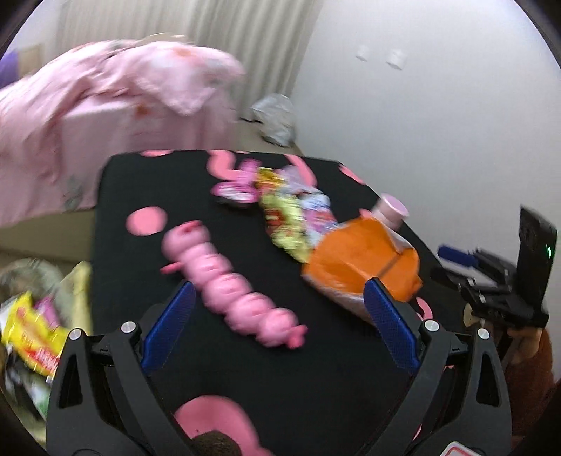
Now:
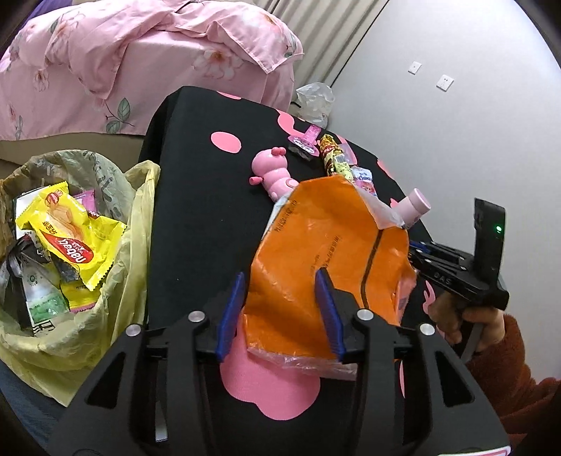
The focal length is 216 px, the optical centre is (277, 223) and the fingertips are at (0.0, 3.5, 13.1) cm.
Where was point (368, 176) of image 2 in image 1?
[320, 203]
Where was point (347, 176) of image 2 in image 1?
[292, 214]
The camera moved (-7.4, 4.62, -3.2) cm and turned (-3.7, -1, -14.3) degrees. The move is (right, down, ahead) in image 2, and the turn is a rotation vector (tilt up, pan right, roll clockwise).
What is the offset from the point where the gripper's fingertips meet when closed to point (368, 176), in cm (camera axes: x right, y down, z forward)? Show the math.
Match in image 1: (320, 203)
Lens distortion: too large to triangulate
Estimated depth ≈ 32.5 cm
Right of the camera ≈ 14.8 cm
Down from the camera ≈ -7.7 cm
Offset = (right, down, depth) − fingertips = (14.8, -7.7, 32.5) − (0.0, 3.5, 13.1) = (14.8, -11.2, 19.4) cm
Between the fingers? no
